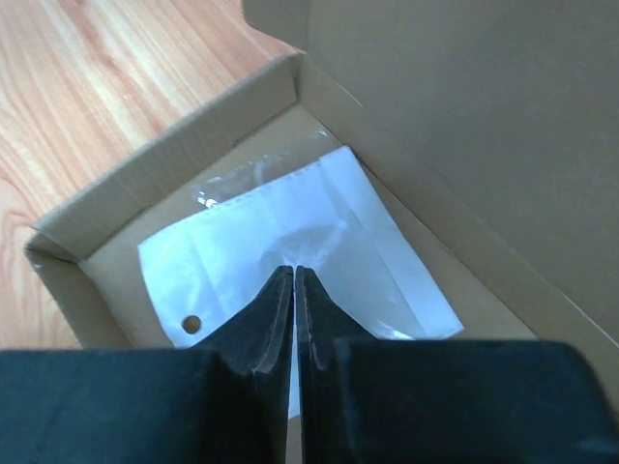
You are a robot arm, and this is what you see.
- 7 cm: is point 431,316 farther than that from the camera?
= Yes
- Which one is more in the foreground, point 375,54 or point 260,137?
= point 375,54
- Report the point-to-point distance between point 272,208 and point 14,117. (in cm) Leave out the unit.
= 15.3
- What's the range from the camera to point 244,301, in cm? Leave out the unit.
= 17.0
